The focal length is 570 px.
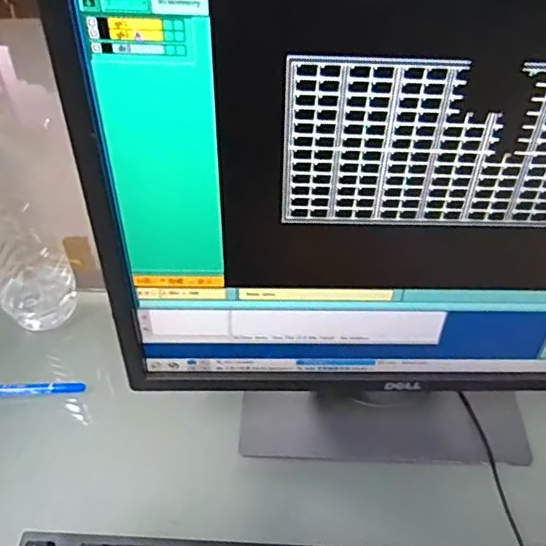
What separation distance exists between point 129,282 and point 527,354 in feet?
0.925

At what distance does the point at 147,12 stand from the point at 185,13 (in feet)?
0.054

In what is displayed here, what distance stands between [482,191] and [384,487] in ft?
0.903

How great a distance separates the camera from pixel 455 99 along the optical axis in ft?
0.933

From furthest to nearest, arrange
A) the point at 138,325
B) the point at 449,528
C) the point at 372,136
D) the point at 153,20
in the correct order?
the point at 449,528
the point at 138,325
the point at 372,136
the point at 153,20

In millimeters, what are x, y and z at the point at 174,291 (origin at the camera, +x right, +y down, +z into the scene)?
(-62, 13, 365)

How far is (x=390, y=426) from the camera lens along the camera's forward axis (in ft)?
1.576

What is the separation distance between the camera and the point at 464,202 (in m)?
0.321

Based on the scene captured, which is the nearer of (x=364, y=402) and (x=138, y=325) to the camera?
(x=138, y=325)

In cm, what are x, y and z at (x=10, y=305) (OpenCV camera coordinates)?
(-25.4, 3.4, 56.2)

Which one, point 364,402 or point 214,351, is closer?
point 214,351

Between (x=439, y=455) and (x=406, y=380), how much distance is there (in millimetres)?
95

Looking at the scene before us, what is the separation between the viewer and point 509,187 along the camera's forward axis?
1.032ft

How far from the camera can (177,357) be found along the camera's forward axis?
1.325ft

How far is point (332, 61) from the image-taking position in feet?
0.897

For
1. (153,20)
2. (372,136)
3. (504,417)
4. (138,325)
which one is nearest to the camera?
(153,20)

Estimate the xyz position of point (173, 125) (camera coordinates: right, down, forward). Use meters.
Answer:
(-0.050, -0.074, 0.297)

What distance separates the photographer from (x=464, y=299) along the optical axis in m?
0.371

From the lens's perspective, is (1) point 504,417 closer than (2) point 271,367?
No

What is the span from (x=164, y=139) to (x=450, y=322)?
0.220 metres

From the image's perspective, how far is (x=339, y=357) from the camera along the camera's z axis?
403mm

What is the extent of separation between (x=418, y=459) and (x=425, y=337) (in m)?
0.132

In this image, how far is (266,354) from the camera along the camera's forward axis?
0.401 m
